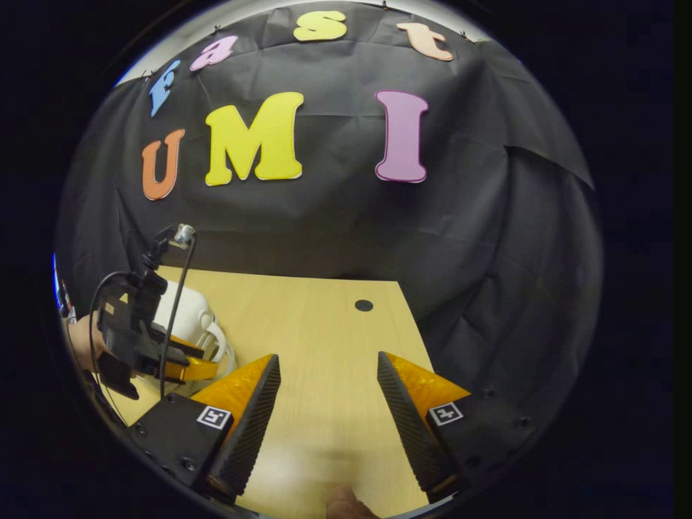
In camera coordinates, pixel (223, 236) has a depth of 759 mm.
In camera coordinates, pixel (370, 108) has a depth of 583 mm.
In camera coordinates, pixel (414, 240) has a depth of 801 mm.
In camera coordinates, pixel (312, 313) has a depth of 650 mm.
In camera coordinates, pixel (311, 348) has a depth of 521 mm.
In camera coordinates, pixel (512, 360) has a depth of 757 mm.
The camera sees pixel (523, 239) at a depth of 745 mm.
From pixel (312, 313) to pixel (370, 108) it is 723 mm.
